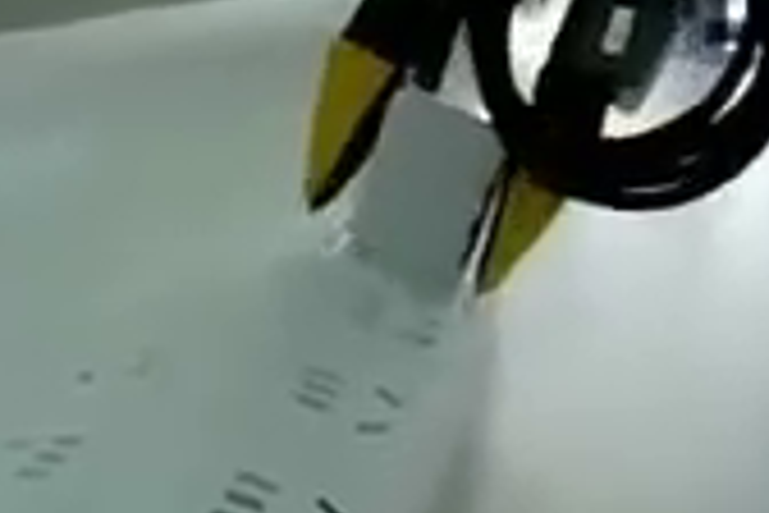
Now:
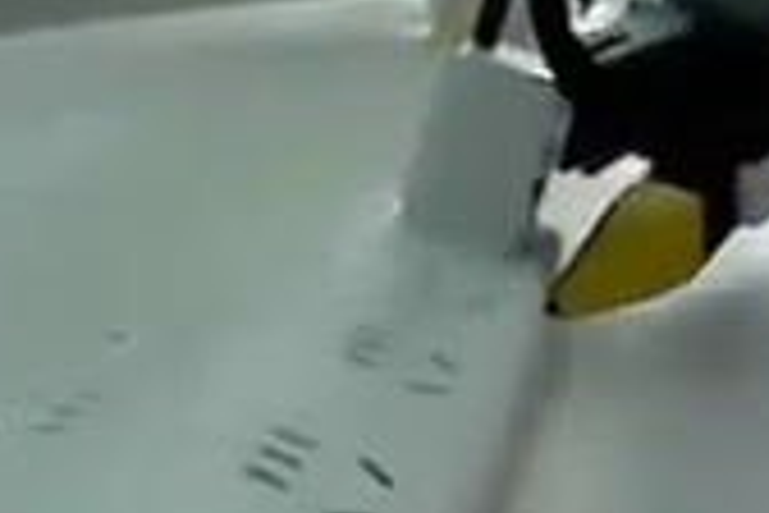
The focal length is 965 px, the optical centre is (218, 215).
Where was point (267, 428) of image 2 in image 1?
[232, 471]
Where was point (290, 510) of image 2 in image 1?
out of view
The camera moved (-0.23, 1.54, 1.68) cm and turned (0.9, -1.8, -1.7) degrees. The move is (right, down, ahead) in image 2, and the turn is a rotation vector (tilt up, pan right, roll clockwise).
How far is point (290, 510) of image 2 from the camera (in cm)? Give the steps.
In image 1: out of view, so can't triangulate
Estimated depth ≈ 12.8 cm
